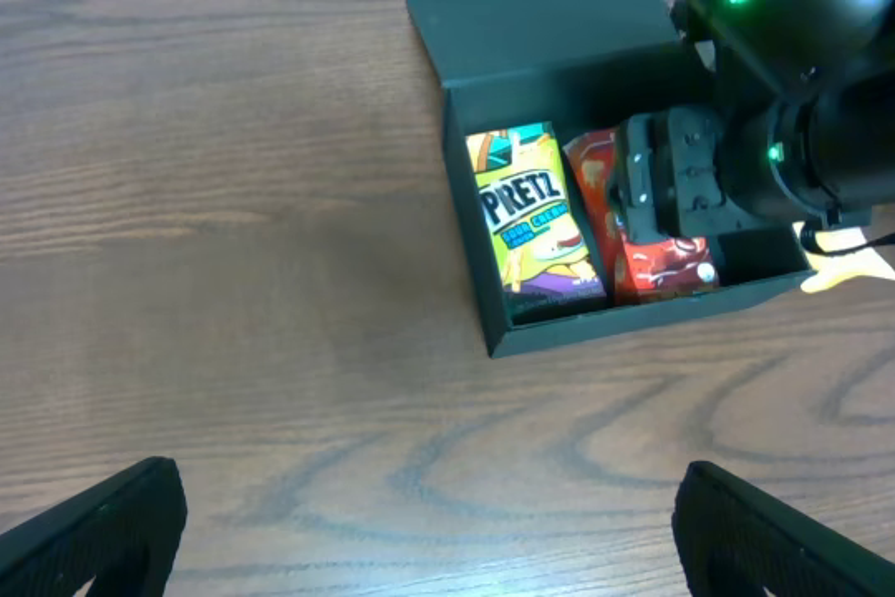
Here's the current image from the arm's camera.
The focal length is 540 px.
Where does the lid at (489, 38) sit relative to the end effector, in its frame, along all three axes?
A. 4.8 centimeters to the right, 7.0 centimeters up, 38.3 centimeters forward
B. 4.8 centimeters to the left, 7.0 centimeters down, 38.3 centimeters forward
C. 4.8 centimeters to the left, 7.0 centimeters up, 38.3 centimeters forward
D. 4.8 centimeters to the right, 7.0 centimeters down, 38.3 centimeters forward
A
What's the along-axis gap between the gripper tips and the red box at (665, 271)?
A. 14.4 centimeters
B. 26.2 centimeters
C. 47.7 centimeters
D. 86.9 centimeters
B
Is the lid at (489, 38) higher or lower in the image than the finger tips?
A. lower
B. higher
B
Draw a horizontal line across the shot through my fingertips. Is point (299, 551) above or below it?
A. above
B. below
B
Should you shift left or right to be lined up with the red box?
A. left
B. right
B
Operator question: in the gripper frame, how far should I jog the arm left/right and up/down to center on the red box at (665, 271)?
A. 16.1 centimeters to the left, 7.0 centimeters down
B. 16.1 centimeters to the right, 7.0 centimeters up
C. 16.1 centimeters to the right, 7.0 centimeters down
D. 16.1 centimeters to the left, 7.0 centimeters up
C
